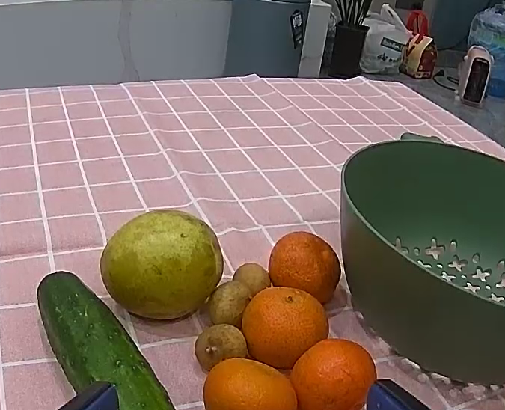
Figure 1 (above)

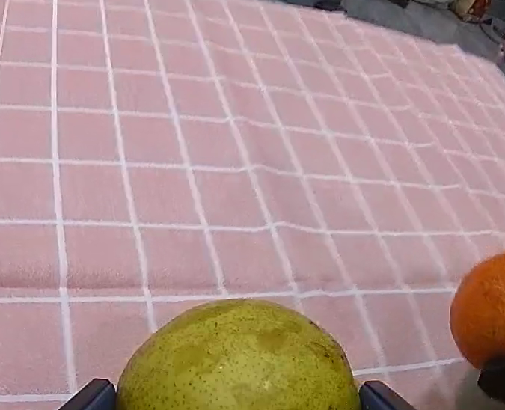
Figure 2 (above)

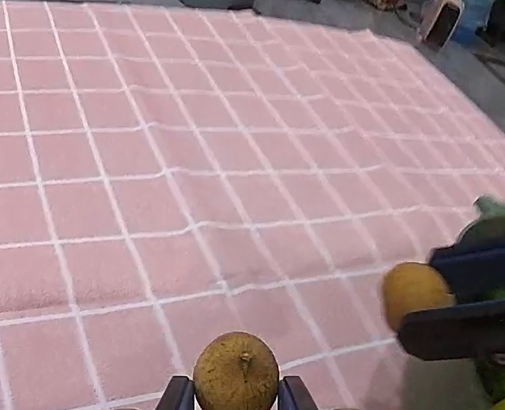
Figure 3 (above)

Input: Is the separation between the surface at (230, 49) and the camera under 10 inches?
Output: no
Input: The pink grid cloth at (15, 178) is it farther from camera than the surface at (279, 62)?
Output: no
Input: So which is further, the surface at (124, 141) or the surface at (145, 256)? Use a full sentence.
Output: Seen from the camera, of the surface at (124, 141) and the surface at (145, 256) the further one is the surface at (124, 141).
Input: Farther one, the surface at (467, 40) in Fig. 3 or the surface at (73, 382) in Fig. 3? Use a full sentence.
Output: Of the surface at (467, 40) in Fig. 3 and the surface at (73, 382) in Fig. 3, the one with the larger depth is the surface at (467, 40) in Fig. 3.
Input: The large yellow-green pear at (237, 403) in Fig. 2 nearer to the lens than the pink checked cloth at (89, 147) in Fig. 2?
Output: yes
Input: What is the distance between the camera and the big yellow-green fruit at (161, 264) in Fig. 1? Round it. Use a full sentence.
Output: Along the camera's viewing axis, the big yellow-green fruit at (161, 264) in Fig. 1 is 11 inches out.
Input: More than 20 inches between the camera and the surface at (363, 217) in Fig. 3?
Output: no
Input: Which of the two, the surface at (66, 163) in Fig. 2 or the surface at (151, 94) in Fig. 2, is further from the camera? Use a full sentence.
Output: Checking the surface at (66, 163) in Fig. 2 against the surface at (151, 94) in Fig. 2, the farther from the camera turns out to be the surface at (151, 94) in Fig. 2.
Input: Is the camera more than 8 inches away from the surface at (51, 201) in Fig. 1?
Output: yes
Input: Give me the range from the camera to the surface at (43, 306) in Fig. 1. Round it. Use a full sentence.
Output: As far as I can tell, the surface at (43, 306) in Fig. 1 is 11 inches from the camera.
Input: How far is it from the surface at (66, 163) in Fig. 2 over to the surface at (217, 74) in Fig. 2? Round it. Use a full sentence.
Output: The segment joining the surface at (66, 163) in Fig. 2 and the surface at (217, 74) in Fig. 2 has a length of 6 inches.
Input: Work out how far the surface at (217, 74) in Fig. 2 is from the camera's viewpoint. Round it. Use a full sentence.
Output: The surface at (217, 74) in Fig. 2 has a depth from the camera of 16 inches.
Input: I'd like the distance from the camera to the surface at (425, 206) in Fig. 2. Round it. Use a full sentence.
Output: Relative to the camera, the surface at (425, 206) in Fig. 2 sits at a depth of 15 inches.
